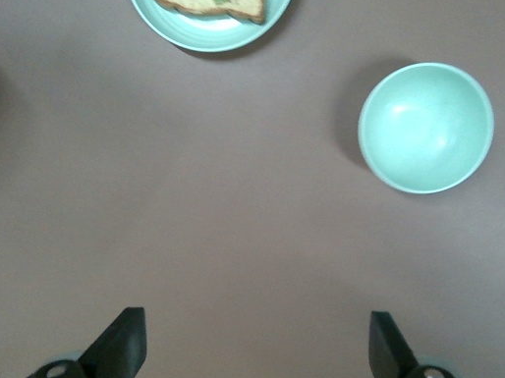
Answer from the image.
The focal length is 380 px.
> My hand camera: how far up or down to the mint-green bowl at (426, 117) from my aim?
Up: 11.9 centimetres
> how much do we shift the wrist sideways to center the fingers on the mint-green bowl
Right: 17.8 centimetres
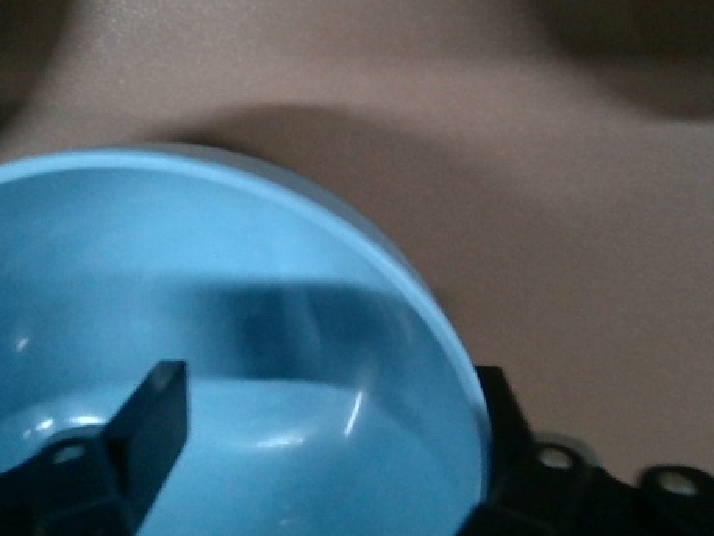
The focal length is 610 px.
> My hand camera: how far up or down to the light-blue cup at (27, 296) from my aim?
Up: 3.5 centimetres
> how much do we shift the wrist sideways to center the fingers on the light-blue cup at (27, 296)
Left: 7.3 centimetres
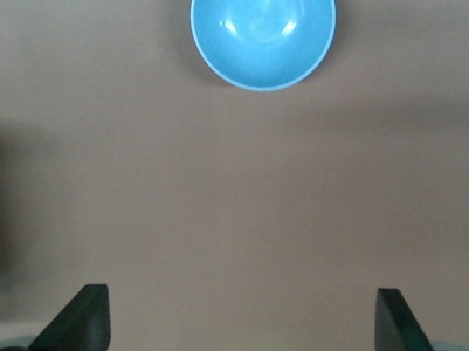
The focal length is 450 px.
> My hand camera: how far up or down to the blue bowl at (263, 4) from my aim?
Up: 17.3 centimetres
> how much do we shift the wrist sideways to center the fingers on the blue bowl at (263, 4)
Right: 0.2 centimetres
